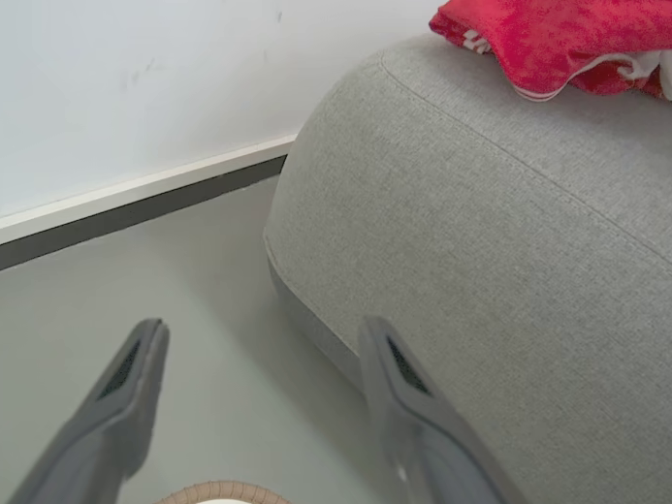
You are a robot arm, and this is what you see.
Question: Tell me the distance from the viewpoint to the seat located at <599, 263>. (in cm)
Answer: roughly 32.6cm

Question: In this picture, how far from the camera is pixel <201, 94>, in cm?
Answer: roughly 58.6cm

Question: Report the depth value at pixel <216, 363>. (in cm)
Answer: roughly 52.2cm

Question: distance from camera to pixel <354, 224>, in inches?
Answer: roughly 16.2in

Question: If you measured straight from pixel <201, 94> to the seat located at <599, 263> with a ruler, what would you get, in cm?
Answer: roughly 46.7cm

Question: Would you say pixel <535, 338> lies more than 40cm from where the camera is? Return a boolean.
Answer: false

